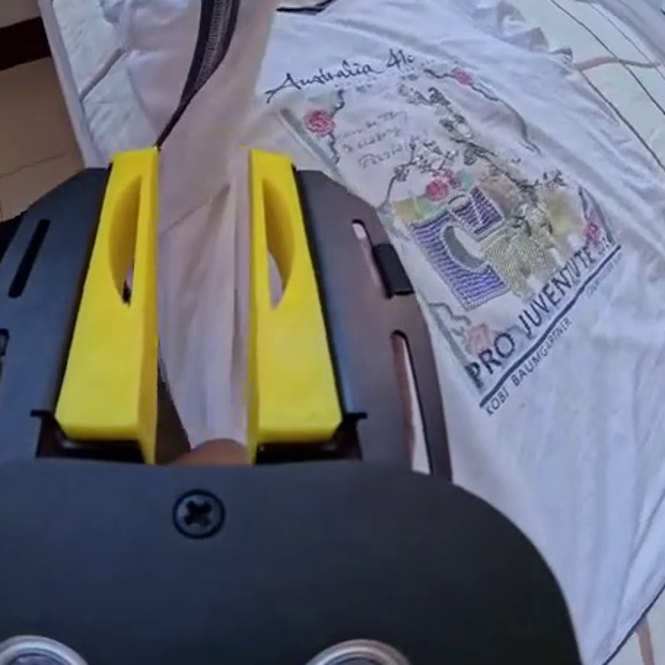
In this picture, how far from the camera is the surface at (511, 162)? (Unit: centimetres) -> 30.7
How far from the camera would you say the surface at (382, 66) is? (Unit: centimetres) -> 30.4
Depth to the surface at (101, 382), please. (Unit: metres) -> 0.064
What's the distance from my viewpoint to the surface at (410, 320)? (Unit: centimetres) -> 8.8
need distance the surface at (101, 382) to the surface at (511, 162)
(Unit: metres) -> 0.337
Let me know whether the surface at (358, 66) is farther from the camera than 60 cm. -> No.
